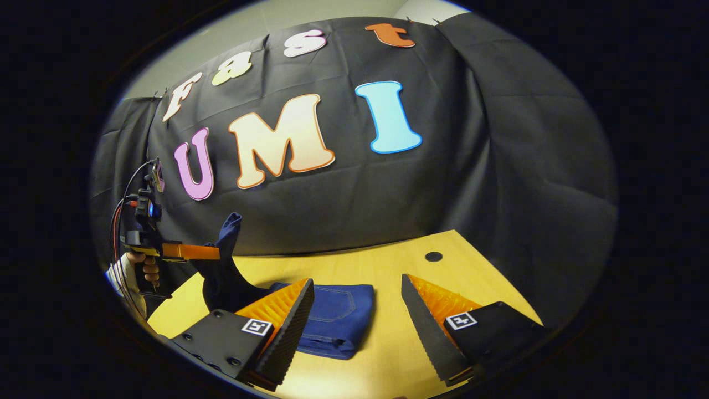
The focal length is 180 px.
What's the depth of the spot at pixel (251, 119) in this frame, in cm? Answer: 51.4
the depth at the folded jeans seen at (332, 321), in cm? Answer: 30.8
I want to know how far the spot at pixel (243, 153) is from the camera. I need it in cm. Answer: 53.6
